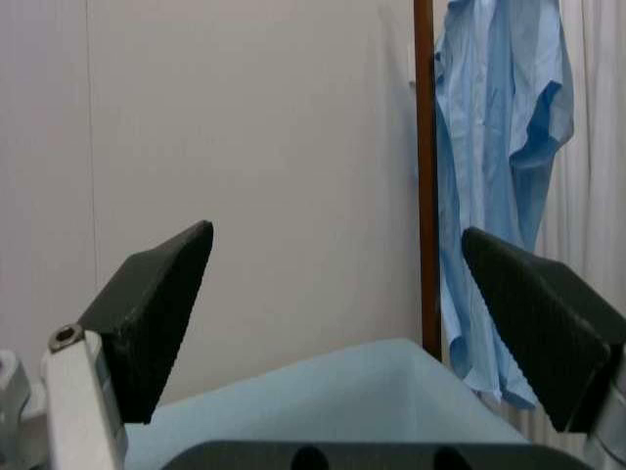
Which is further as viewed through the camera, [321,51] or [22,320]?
[321,51]

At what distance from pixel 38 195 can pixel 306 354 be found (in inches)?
20.23

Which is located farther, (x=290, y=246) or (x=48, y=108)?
(x=290, y=246)

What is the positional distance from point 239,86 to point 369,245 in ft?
1.406

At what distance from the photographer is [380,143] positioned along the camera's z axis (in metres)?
0.869

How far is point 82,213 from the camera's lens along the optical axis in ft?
1.565

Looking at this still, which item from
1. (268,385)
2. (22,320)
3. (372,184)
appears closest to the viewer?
(22,320)

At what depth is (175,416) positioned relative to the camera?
510 millimetres

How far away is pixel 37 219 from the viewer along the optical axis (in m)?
0.447

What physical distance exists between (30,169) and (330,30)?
63.3cm

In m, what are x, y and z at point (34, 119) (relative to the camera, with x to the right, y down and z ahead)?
(-0.390, -0.124, 0.445)

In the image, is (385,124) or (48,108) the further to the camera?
(385,124)

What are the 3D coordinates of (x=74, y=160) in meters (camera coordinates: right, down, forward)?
(-0.353, -0.086, 0.471)

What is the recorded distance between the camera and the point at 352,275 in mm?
792

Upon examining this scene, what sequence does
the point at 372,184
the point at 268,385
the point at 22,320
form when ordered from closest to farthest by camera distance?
1. the point at 22,320
2. the point at 268,385
3. the point at 372,184

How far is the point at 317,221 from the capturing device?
2.411 ft

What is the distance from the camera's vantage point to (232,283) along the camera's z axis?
2.023 feet

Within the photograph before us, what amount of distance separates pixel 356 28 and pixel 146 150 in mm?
576

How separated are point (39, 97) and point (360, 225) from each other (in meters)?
0.643

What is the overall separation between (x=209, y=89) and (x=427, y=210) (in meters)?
0.646

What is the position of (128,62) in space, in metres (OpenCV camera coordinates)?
(-0.299, -0.215, 0.518)

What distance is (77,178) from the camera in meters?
0.474

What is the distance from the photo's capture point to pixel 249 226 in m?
0.638
